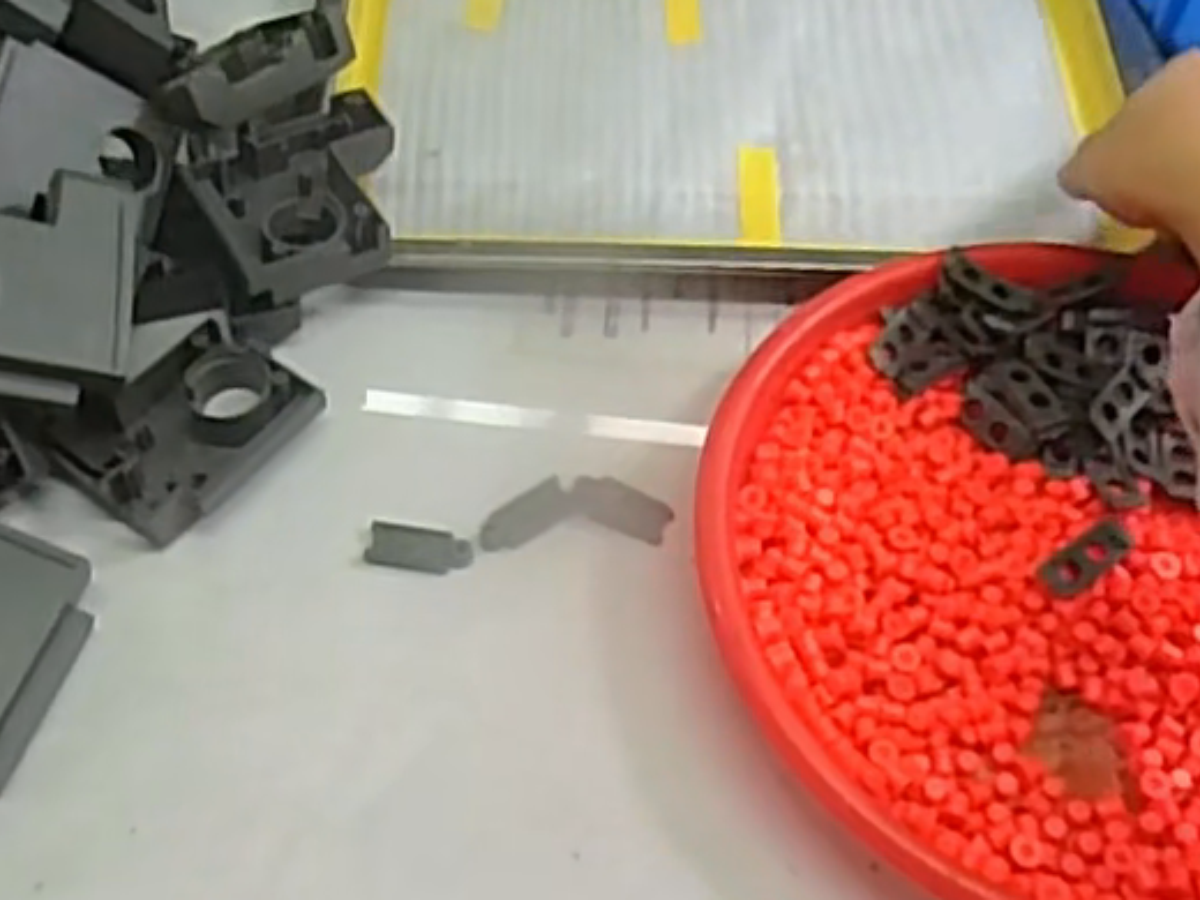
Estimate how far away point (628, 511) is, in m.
0.46
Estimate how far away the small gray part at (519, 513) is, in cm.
46.3
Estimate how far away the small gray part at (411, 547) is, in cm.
46.1
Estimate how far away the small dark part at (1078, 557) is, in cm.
43.5
